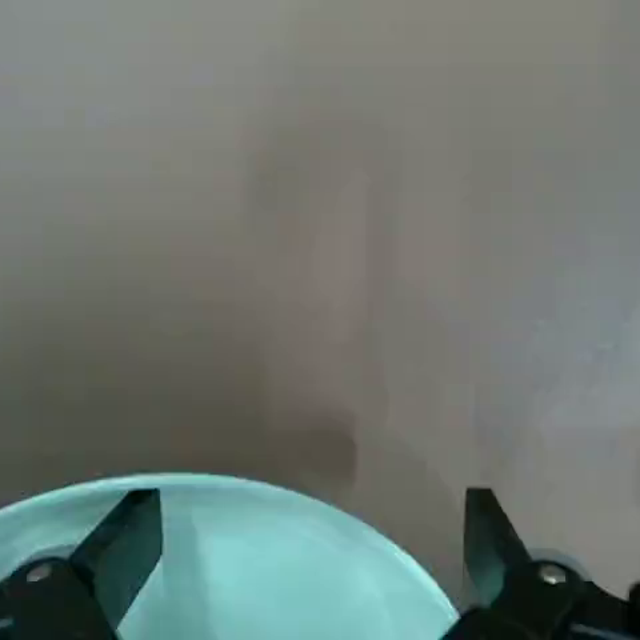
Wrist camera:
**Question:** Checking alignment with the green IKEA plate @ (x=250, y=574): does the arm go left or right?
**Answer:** The answer is left.

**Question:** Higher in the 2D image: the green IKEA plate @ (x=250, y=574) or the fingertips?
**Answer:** The fingertips are higher in the 2D image.

